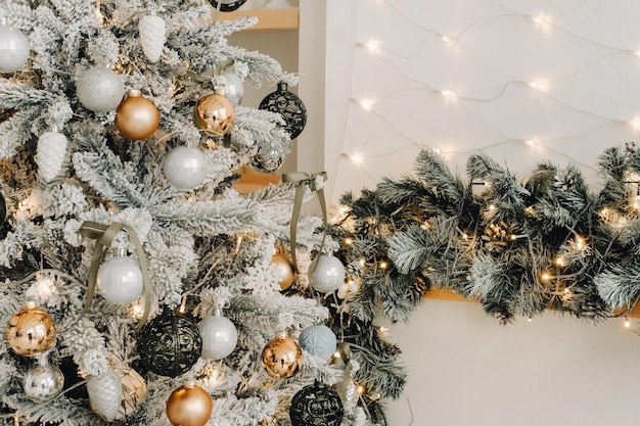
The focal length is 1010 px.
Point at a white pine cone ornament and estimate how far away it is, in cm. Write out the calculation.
Pixel: (105, 394)
Edge pixels: (103, 373), (108, 421)
Apparent size = √((108 - 103)² + (421 - 373)²) = 48 px
True size ≈ 6.4 cm
Distance = focal length · true size / apparent size = 1010 · 6.4 / 48 = 134.7 cm
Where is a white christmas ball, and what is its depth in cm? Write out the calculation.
Pixel: (120, 280)
Edge pixels: (115, 256), (126, 302)
Apparent size = √((126 - 115)² + (302 - 256)²) = 47 px
True size ≈ 5.9 cm
Distance = focal length · true size / apparent size = 1010 · 5.9 / 47 = 126.8 cm
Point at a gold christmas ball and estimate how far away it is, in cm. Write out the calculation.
Pixel: (31, 331)
Edge pixels: (16, 352), (44, 312)
Apparent size = √((44 - 16)² + (352 - 312)²) = 49 px
True size ≈ 6.3 cm
Distance = focal length · true size / apparent size = 1010 · 6.3 / 49 = 129.9 cm
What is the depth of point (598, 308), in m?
1.651
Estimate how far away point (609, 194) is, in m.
1.649
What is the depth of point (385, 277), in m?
1.844
